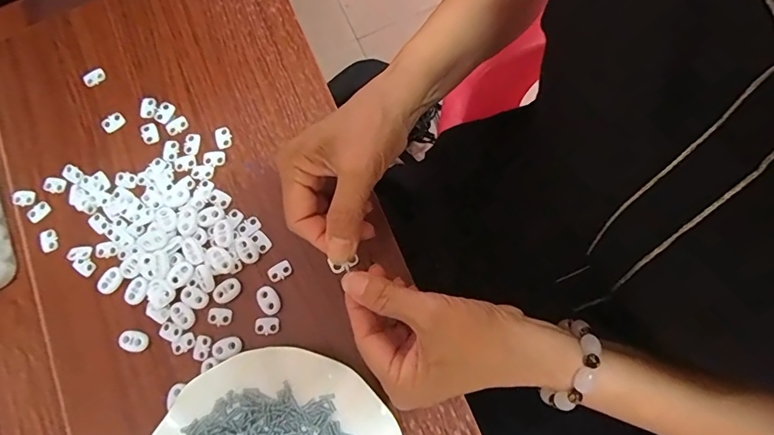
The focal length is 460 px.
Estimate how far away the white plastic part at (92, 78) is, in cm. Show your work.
Edge pixels: (84, 83), (105, 72)
Physical size ~ 2.2 cm
Size in pixels = sqrt((105 - 84)**2 + (83 - 72)**2) = 24 px
Depth = focal length * physical size / size in pixels = 460 * 2.2 / 24 = 42.2 cm
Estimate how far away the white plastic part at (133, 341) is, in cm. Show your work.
Edge pixels: (117, 341), (149, 341)
Physical size ~ 2.5 cm
Size in pixels = 149 - 117 = 32 px
Depth = focal length * physical size / size in pixels = 460 * 2.5 / 32 = 35.9 cm
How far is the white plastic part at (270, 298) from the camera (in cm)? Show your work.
Edge pixels: (261, 287), (276, 313)
Physical size ~ 2.4 cm
Size in pixels = sqrt((276 - 261)**2 + (313 - 287)**2) = 30 px
Depth = focal length * physical size / size in pixels = 460 * 2.4 / 30 = 36.8 cm
